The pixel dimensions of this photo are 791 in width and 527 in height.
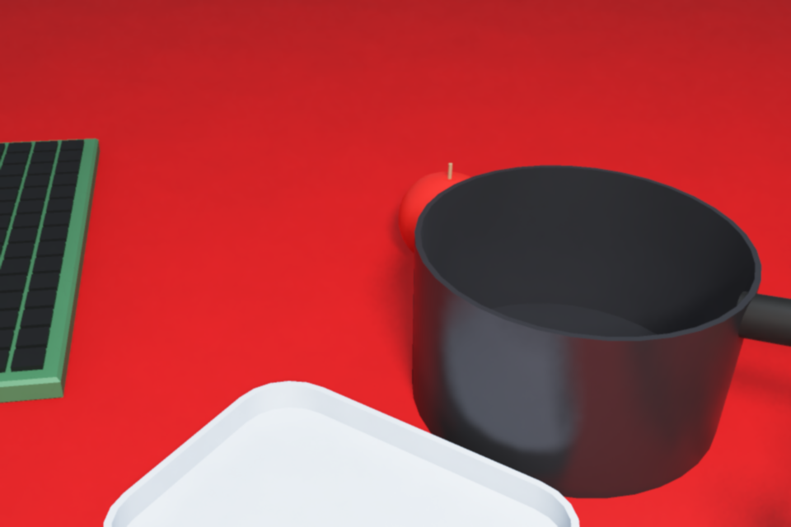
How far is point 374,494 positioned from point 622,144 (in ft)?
1.49

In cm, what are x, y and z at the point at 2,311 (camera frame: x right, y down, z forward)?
(-22.2, 2.7, 57.6)

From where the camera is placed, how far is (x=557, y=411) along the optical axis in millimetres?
461

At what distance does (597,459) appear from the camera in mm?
475

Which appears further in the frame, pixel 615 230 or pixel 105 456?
pixel 615 230

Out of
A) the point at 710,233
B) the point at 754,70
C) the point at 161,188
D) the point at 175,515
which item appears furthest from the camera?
the point at 754,70

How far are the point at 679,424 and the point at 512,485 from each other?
83 mm

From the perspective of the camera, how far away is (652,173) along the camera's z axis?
0.79 meters

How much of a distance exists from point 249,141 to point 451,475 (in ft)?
1.33

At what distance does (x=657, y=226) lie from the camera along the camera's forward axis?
22.61 inches

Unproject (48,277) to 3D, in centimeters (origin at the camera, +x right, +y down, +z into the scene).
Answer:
(-20.6, 0.9, 60.7)

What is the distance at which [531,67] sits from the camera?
97.7cm

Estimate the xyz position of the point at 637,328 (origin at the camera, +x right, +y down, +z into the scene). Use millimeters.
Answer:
(143, 39, 604)

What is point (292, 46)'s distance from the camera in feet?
3.30

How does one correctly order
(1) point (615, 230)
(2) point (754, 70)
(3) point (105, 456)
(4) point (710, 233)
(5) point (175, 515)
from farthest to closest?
(2) point (754, 70) > (1) point (615, 230) > (4) point (710, 233) > (3) point (105, 456) > (5) point (175, 515)

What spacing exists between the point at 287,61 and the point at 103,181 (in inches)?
11.07

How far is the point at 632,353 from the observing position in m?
0.44

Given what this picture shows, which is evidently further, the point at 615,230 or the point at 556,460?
the point at 615,230

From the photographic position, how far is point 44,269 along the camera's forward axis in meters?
0.61

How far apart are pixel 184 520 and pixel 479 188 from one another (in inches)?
9.34

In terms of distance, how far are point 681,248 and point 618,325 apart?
6.5 cm

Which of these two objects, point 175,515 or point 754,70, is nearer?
point 175,515

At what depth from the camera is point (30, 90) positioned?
89.1 centimetres
